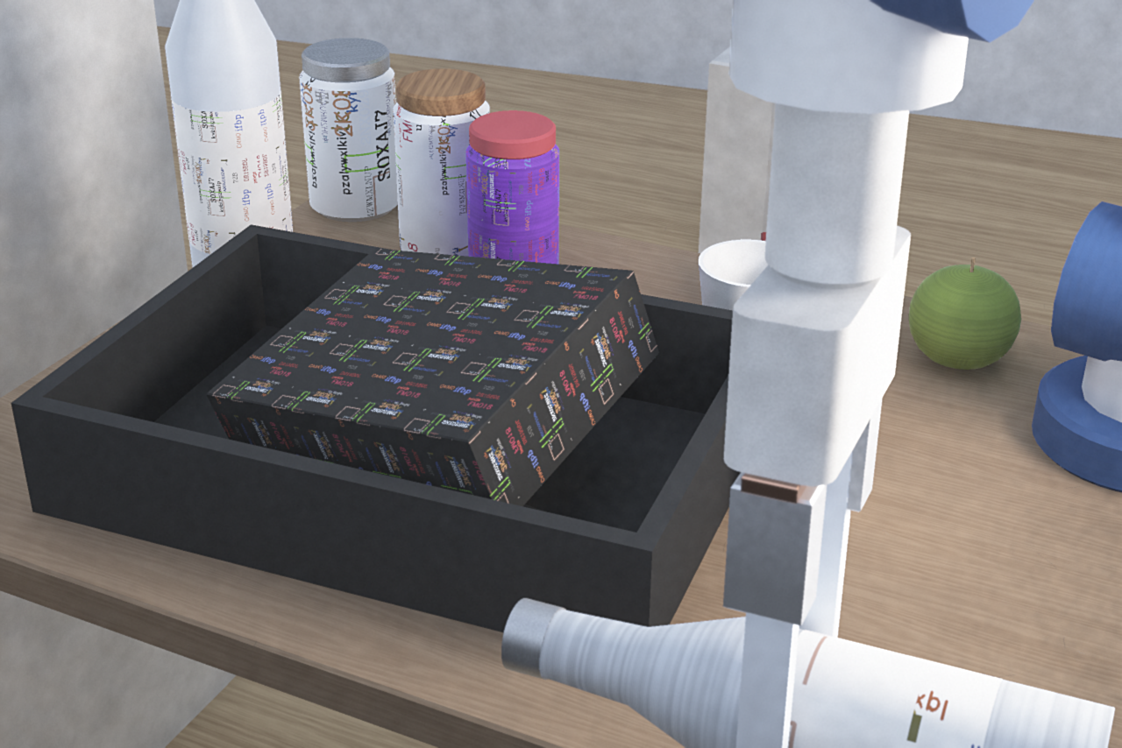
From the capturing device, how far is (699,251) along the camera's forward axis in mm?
2673

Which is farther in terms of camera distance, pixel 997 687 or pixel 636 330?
pixel 636 330

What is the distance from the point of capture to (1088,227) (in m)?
0.920

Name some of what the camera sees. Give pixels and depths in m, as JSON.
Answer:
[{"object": "box", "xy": [445, 370], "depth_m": 0.854}, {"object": "jar", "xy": [513, 187], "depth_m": 1.095}]

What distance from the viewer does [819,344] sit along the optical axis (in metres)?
0.475

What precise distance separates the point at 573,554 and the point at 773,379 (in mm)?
309

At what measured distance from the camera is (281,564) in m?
0.855

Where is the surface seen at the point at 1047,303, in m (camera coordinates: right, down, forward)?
(0.803, -0.116, 2.553)

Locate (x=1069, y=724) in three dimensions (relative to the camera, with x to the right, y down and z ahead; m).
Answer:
(0.179, 0.123, 0.544)

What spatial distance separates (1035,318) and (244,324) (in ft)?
5.709

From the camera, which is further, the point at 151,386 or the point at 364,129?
the point at 364,129

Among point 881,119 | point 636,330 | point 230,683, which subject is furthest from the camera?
point 230,683

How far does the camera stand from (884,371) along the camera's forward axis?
55.0cm

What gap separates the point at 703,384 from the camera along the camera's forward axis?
0.996 m

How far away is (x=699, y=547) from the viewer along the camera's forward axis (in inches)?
33.87

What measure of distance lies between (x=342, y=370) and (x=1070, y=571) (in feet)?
1.401

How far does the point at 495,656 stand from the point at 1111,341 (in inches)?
16.18

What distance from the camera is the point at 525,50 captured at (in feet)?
11.566
